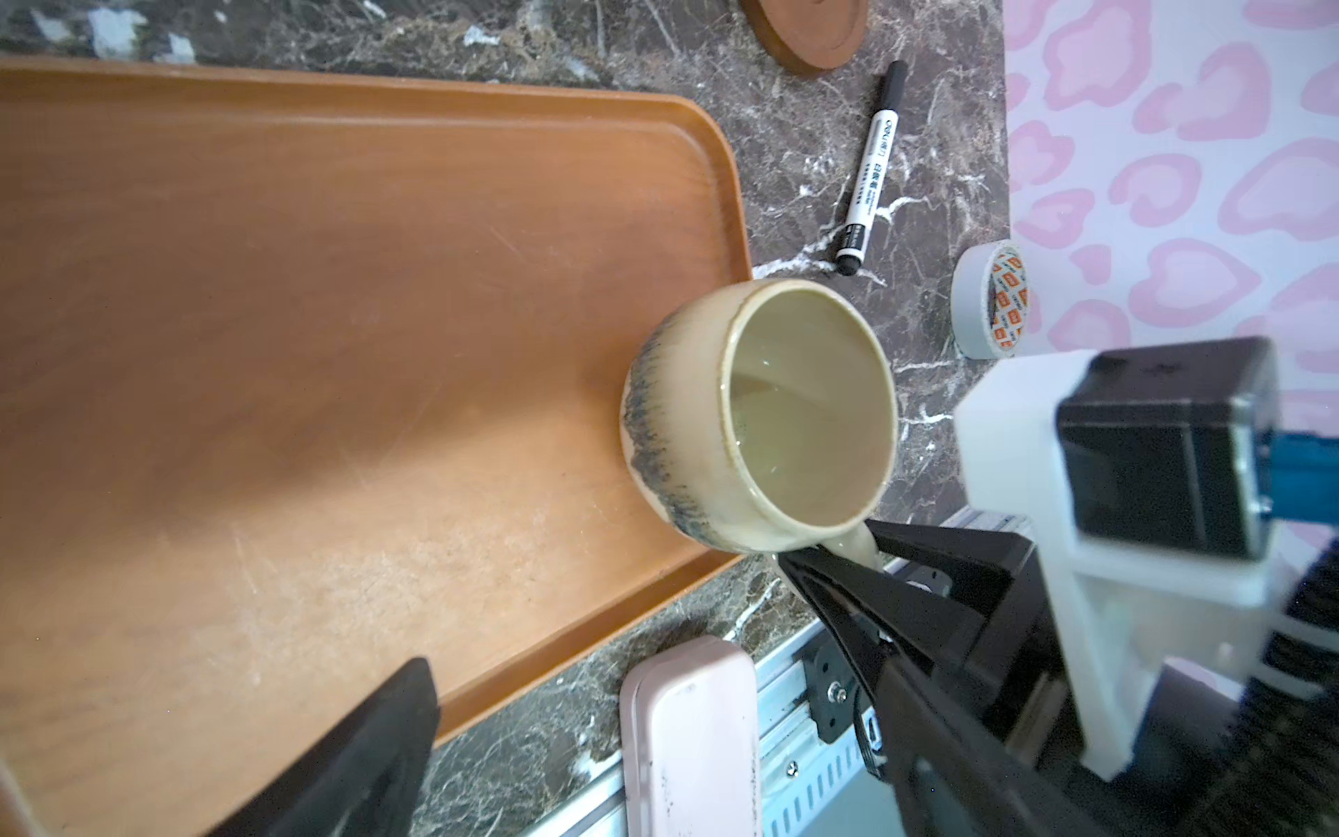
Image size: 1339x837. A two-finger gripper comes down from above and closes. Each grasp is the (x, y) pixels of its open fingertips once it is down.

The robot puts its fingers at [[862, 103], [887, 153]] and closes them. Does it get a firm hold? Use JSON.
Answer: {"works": true}

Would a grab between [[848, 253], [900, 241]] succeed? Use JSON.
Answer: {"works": false, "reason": "finger_hits_object"}

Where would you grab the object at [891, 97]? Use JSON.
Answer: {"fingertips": [[837, 165], [892, 161]]}

